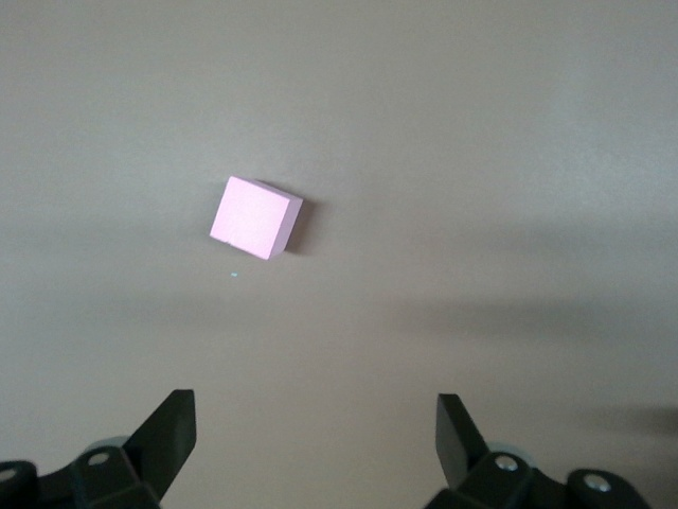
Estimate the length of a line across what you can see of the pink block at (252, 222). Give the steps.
True size ≈ 6.4 cm
Opposite edges: (242, 250), (267, 186)
Apparent size = √((267 − 242)² + (250 − 186)²) = 69 px
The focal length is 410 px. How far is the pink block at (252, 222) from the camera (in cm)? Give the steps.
Depth = focal length × true size ÷ apparent size = 410 × 6.4 ÷ 69 = 38.0 cm
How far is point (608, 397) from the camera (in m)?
0.427
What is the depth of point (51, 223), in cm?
46.8
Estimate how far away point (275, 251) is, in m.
0.406
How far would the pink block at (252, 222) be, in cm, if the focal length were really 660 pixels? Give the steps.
Depth = focal length × true size ÷ apparent size = 660 × 6.4 ÷ 69 = 61.2 cm
